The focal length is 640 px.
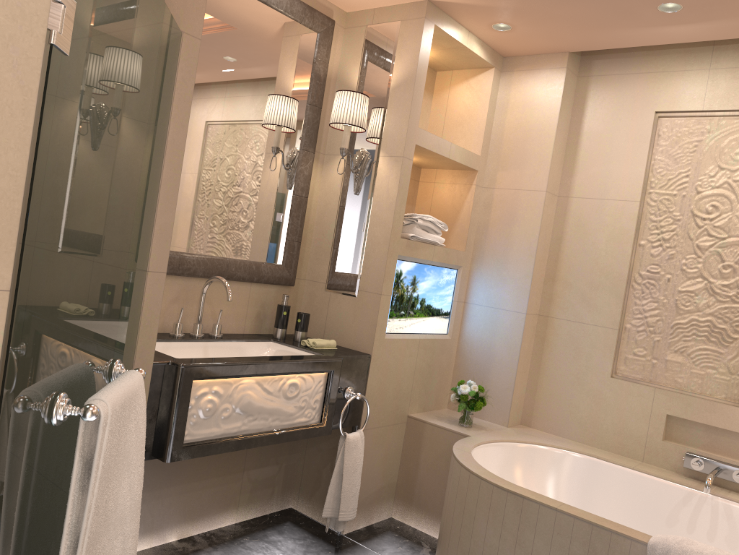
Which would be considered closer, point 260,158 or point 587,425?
point 260,158

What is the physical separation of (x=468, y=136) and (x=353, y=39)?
822mm

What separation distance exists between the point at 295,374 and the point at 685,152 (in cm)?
212

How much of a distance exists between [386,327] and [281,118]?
1091mm

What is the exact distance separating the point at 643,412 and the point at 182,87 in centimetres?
255

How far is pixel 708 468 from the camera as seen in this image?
2844mm

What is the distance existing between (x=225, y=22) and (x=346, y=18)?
78 cm

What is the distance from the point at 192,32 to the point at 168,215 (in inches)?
19.3

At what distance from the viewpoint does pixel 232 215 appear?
282 centimetres

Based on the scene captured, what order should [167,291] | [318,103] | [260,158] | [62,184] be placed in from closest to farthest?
[62,184]
[167,291]
[260,158]
[318,103]

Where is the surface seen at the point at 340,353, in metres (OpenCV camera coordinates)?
(-0.13, 0.34, 2.84)

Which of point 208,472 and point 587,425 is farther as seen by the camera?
point 587,425

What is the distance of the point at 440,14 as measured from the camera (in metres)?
3.01

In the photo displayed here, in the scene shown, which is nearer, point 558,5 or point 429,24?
point 558,5

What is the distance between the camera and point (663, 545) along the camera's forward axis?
1991mm

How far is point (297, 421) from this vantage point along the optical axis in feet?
8.52

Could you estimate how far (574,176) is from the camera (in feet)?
11.1

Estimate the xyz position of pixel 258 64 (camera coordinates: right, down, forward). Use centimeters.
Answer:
(-49, -94, 282)

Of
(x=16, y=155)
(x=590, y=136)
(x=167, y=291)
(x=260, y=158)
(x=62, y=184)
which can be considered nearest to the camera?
(x=16, y=155)

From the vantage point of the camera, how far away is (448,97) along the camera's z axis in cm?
363

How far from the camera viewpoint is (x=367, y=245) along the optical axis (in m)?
3.03

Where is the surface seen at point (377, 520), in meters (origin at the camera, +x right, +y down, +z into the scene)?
(0.04, 1.21, 3.18)
